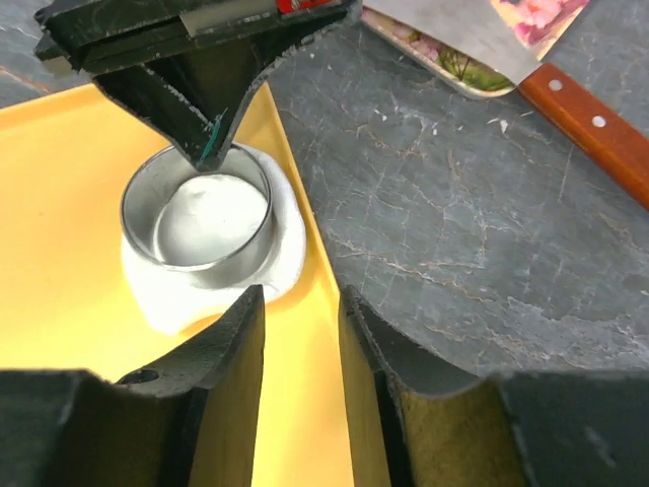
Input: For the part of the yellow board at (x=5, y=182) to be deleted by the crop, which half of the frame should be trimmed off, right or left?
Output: left
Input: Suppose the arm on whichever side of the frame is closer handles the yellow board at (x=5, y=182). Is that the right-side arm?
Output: no
